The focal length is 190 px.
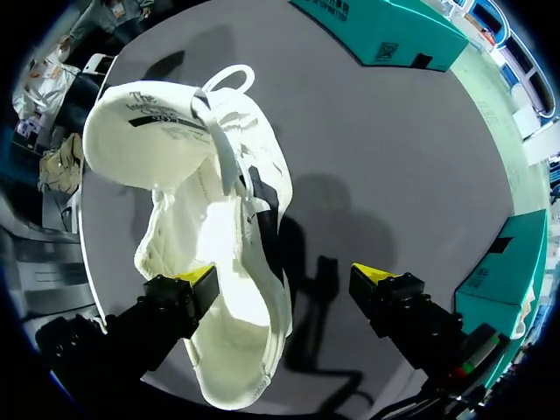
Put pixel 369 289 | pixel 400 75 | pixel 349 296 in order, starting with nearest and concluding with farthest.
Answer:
pixel 369 289
pixel 349 296
pixel 400 75

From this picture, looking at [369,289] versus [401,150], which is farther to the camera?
[401,150]

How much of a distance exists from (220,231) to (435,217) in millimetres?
272

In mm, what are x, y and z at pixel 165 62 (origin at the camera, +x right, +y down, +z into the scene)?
(-258, -303, 256)

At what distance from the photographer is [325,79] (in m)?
0.23

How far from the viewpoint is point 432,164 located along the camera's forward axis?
201 mm

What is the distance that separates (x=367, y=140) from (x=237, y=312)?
0.843 feet

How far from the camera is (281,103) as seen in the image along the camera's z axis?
0.22 metres

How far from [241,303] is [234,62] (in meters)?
0.35

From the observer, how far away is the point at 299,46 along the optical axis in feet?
0.80

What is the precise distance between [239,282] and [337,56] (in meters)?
0.37

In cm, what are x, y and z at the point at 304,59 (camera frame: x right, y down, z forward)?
(3.3, -23.2, 23.6)

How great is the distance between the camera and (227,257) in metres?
0.18

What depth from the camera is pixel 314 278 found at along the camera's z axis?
0.18 metres

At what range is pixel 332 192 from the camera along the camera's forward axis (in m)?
0.20

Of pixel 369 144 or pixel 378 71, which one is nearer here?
pixel 369 144

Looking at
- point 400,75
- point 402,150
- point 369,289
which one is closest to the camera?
point 369,289

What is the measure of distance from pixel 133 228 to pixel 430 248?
1.347ft

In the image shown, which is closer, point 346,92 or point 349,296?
point 349,296

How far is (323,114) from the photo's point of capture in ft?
0.71

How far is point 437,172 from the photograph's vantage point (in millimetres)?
199

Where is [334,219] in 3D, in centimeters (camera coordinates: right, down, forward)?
(5.4, 1.9, 19.4)

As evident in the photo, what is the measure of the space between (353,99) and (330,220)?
0.568ft
